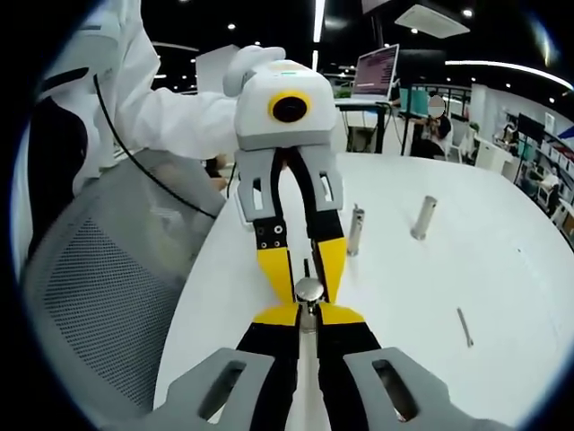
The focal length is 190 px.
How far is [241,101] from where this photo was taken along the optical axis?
0.347 feet

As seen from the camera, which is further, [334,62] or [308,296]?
[334,62]

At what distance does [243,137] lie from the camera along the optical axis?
0.418 ft

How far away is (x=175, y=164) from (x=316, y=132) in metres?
0.266

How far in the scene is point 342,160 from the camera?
1.705ft

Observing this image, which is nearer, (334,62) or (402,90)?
(402,90)

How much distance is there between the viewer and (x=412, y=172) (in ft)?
1.470

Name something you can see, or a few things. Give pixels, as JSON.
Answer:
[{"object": "mesh chair", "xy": [100, 296]}]

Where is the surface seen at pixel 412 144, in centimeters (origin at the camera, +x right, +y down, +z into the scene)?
(135.5, -90.9, 187.1)

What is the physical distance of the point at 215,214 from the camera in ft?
1.124

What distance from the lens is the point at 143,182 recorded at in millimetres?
215

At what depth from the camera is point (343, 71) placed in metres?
3.968

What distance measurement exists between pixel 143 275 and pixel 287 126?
24.8 cm

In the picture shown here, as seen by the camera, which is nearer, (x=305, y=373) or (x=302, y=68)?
(x=302, y=68)

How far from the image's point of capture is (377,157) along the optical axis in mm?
542

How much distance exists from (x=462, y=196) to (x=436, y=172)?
0.140 meters

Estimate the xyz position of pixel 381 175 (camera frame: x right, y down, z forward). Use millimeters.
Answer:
(202, -109, 430)

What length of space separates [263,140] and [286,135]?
1.8cm
